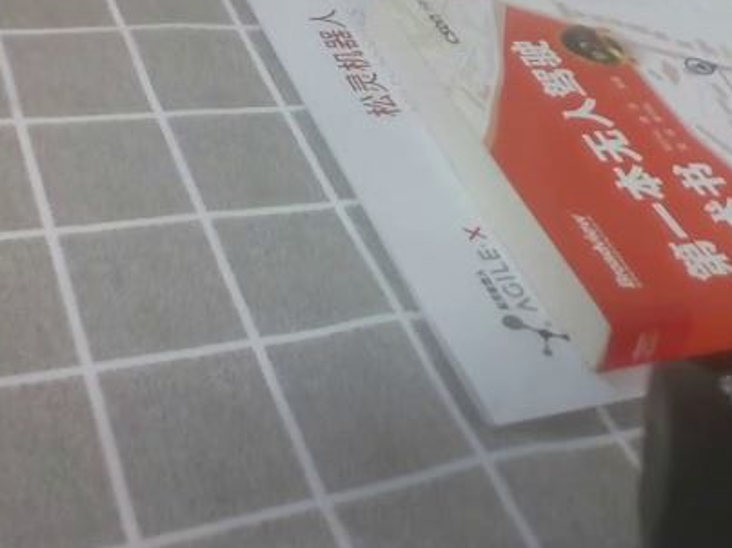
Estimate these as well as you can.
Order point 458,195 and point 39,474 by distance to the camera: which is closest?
point 39,474
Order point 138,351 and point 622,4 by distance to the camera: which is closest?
point 138,351
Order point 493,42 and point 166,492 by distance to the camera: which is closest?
point 166,492
